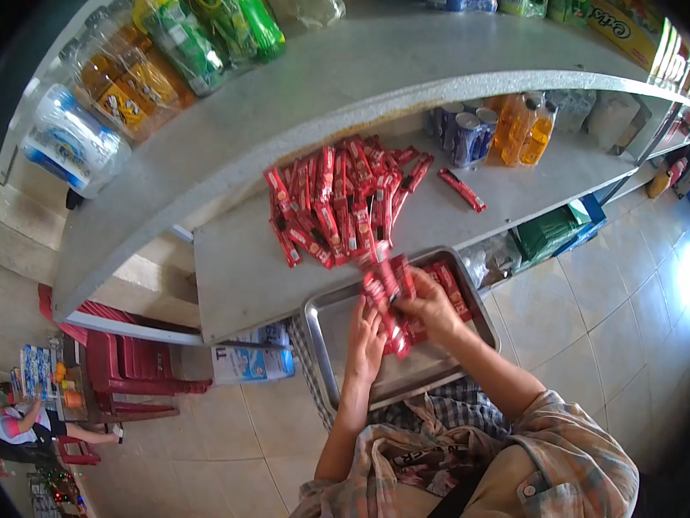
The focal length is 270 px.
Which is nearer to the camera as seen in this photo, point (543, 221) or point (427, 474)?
point (427, 474)

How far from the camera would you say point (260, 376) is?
852mm

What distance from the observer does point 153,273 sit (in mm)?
733

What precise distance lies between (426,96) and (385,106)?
0.04 m

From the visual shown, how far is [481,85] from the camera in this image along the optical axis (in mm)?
166

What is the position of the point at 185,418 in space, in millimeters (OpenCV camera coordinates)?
(-888, 851, 1058)

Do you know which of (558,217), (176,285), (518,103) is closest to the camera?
(518,103)

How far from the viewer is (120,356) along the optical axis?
0.65m

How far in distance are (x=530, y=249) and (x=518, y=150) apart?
0.43m

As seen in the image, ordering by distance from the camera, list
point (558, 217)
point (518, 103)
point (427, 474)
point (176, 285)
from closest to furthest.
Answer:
point (427, 474), point (518, 103), point (558, 217), point (176, 285)

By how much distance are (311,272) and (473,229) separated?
37.1cm

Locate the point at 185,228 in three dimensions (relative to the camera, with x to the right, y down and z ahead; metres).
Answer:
(-0.477, -0.099, 0.688)

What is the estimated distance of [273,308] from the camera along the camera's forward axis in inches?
22.64

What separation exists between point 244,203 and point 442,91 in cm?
62.5

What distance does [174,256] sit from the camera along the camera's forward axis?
0.85m

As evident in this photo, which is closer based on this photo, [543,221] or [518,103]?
[518,103]

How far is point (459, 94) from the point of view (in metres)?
0.17

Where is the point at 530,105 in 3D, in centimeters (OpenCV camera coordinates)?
(37.7, -32.7, 37.7)

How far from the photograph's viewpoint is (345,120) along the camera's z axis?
17.7 cm

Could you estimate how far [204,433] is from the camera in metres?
1.00

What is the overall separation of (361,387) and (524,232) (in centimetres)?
78.5

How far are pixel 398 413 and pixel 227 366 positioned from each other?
734mm
